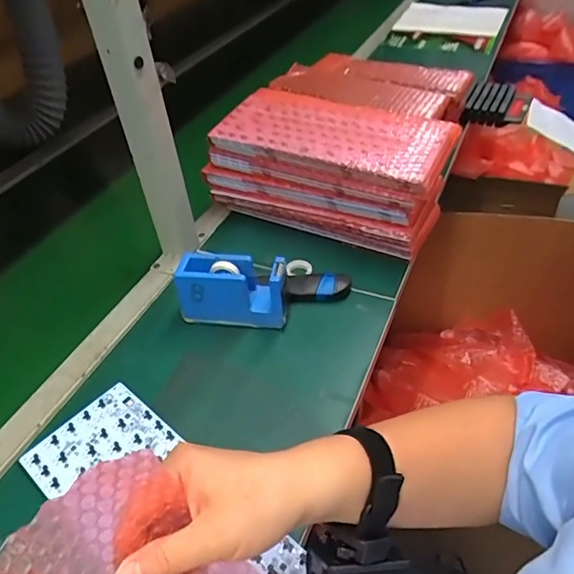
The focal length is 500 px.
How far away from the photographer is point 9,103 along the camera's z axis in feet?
3.078

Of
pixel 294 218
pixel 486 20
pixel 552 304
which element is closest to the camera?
pixel 294 218

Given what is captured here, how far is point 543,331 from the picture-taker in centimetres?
114.5

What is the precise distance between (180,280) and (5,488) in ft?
0.895

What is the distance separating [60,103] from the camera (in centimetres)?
100.6

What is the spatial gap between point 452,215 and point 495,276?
0.206 m

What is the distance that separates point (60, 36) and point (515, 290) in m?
1.080

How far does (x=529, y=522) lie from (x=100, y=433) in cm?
40.3

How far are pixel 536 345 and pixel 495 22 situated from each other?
1.121m

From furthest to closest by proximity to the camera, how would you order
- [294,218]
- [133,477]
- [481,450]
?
[294,218]
[481,450]
[133,477]

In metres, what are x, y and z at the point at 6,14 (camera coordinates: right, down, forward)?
(-0.516, -0.501, 0.915)

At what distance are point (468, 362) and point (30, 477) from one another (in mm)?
977

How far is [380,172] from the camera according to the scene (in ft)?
2.035

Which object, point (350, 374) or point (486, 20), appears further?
point (486, 20)

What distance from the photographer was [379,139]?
0.668 meters

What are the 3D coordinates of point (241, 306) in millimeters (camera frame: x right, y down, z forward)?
(-55, 24, 599)

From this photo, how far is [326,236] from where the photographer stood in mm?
741

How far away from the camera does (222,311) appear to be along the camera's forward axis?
606 mm

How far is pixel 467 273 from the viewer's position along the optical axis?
112.6cm

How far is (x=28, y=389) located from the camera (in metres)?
1.193

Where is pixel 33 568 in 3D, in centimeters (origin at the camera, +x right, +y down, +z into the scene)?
(-12.8, 14.2, 25.1)

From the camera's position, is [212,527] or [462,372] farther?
[462,372]

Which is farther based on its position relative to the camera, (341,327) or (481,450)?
(341,327)
